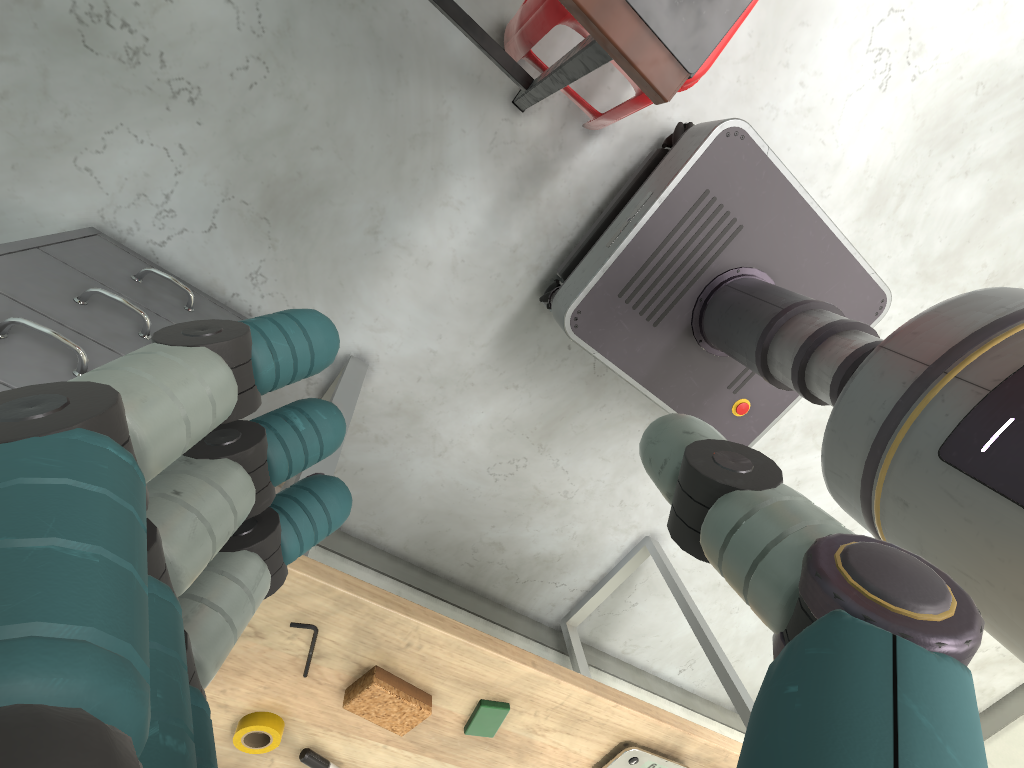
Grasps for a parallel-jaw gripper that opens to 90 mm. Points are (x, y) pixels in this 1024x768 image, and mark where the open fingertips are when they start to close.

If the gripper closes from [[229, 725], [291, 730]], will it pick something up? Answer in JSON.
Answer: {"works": true}

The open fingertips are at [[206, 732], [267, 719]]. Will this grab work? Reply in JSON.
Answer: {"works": false, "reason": "finger_hits_object"}

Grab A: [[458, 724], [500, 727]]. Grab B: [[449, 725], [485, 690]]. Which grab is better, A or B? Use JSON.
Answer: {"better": "A", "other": "slips"}

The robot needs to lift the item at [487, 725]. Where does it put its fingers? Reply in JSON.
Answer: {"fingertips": [[464, 705], [506, 723]]}

